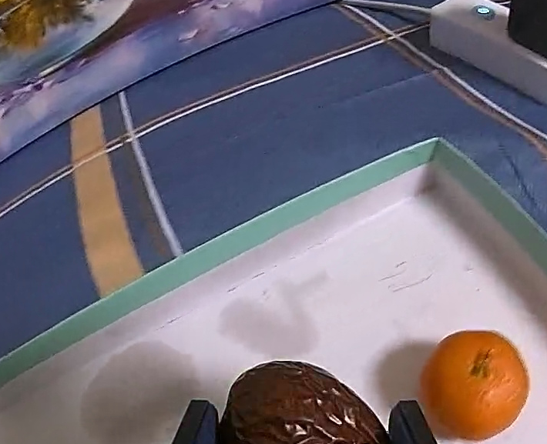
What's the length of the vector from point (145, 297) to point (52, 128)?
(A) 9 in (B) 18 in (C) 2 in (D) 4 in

(A) 9 in

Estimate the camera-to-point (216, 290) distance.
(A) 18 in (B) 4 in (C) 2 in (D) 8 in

(D) 8 in

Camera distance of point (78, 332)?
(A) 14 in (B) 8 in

(B) 8 in

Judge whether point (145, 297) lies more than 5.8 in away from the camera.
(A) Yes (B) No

(A) Yes

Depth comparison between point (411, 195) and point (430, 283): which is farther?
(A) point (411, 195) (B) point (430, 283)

(A) point (411, 195)

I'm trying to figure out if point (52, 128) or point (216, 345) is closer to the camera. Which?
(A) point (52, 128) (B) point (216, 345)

(B) point (216, 345)

